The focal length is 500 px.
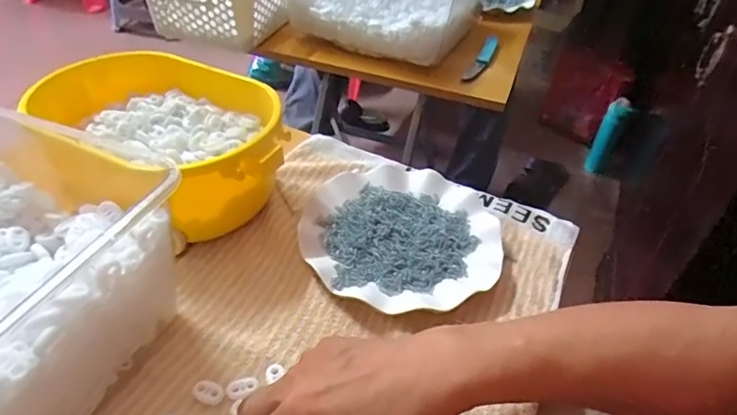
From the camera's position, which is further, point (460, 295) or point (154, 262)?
point (460, 295)

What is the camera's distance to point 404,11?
818 millimetres

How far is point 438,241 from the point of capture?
1.515 ft

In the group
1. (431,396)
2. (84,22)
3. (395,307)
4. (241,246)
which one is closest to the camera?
(431,396)

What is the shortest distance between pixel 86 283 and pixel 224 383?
0.414ft

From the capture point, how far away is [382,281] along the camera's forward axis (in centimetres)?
42.6

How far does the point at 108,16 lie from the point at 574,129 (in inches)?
72.13

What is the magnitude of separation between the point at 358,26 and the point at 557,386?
598 millimetres

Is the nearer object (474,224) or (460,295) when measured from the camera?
(460,295)

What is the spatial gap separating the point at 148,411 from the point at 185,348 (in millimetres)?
52

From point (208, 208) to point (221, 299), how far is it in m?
0.077

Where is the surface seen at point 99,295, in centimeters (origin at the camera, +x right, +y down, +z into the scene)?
(-15.8, 5.2, 29.4)

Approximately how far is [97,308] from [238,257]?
0.175 metres

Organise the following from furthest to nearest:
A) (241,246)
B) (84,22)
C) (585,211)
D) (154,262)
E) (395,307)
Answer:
(84,22), (585,211), (241,246), (395,307), (154,262)

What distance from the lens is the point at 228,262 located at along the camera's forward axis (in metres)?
0.458

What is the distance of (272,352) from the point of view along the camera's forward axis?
38.5 centimetres

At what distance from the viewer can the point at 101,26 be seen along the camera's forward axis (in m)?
2.082

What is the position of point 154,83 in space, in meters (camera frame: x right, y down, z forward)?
(-0.229, -0.133, 0.538)

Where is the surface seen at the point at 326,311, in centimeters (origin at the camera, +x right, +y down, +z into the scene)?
(-3.4, 8.6, 41.3)

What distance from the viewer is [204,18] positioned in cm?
75.9

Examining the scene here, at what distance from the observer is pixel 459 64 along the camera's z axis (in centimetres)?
77.4

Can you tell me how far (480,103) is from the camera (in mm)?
763

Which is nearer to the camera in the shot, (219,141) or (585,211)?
(219,141)
